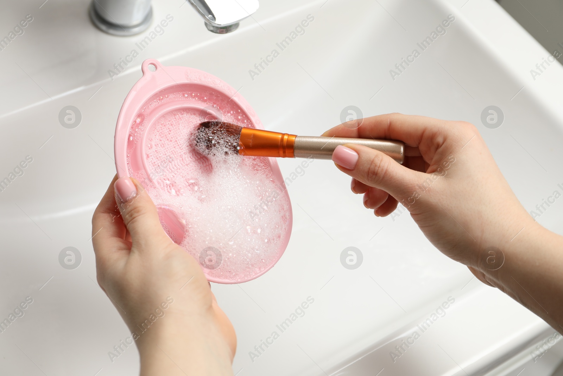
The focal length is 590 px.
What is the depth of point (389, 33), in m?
0.593
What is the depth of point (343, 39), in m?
0.593
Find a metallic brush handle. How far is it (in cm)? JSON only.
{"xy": [331, 143], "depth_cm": 40.4}
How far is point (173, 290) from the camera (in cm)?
35.2
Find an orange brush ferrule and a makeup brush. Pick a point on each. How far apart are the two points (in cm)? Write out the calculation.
Orange brush ferrule: pixel (266, 143), depth ≈ 41.6 cm
Makeup brush: pixel (280, 142), depth ≈ 41.1 cm
Difference in the image plane ≈ 1.0 cm
Depth difference = 41.6 - 41.1 = 0.5 cm
Distance = √(difference in the image plane² + depth difference²) = √(1.0² + 0.5²) = 1.1 cm
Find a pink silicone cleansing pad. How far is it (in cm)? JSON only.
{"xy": [198, 183], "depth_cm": 44.4}
